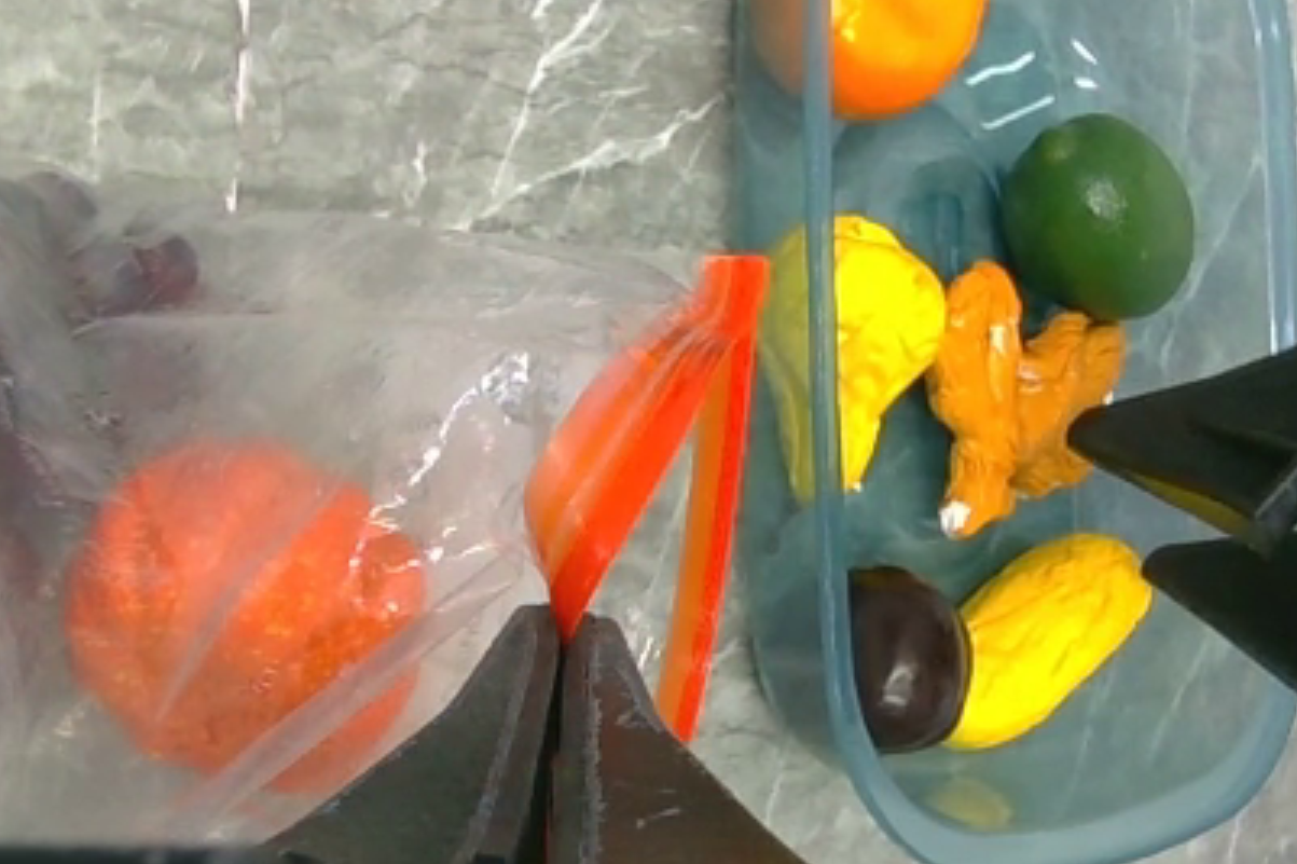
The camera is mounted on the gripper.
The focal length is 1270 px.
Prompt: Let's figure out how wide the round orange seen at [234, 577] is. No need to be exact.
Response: It measures about 7 centimeters.

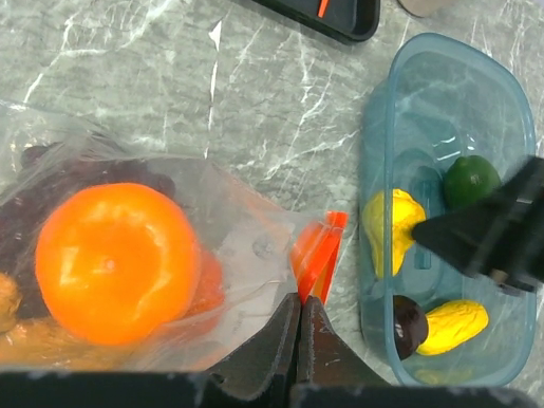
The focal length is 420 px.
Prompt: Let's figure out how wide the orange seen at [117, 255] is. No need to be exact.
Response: It measures about 8 centimeters.

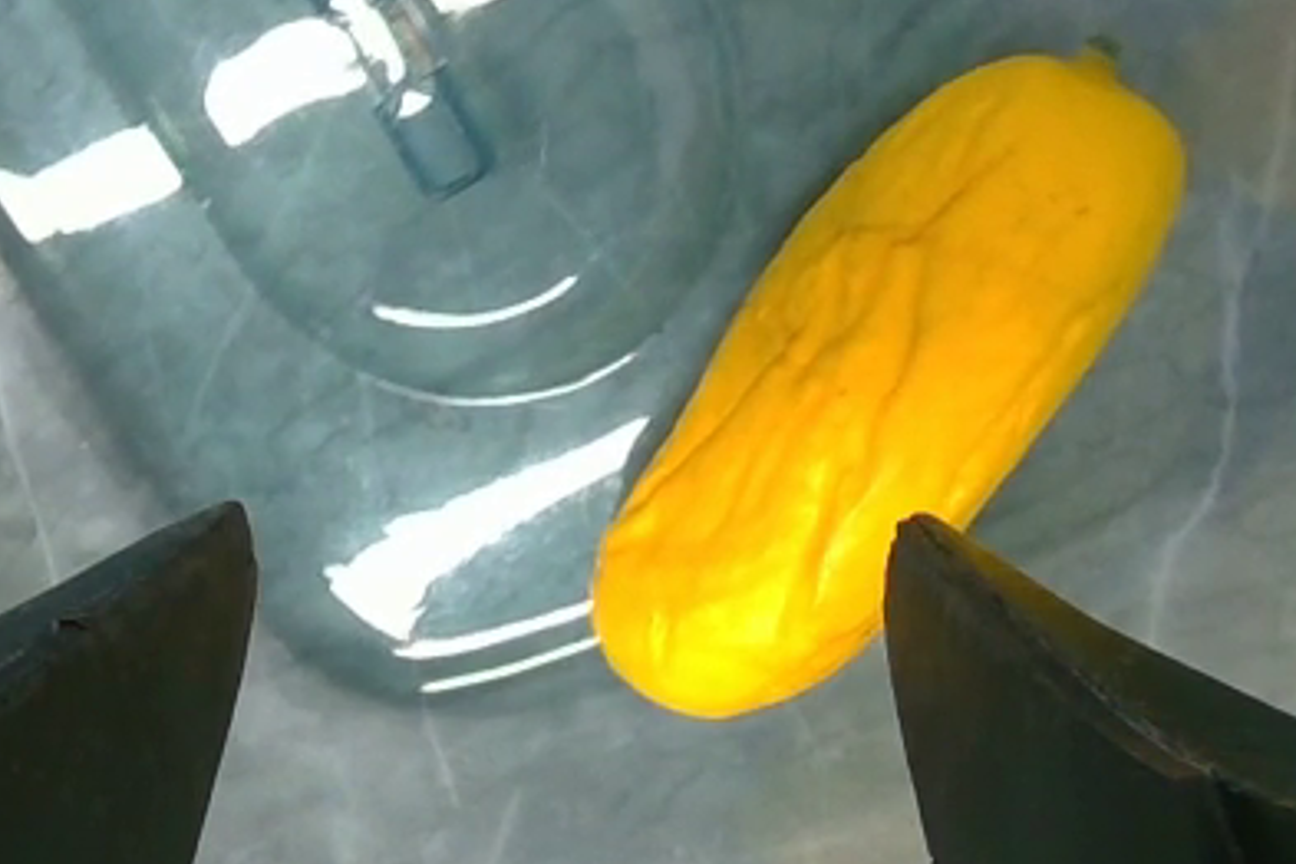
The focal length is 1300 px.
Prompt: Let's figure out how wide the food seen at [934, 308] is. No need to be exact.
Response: It measures about 5 centimeters.

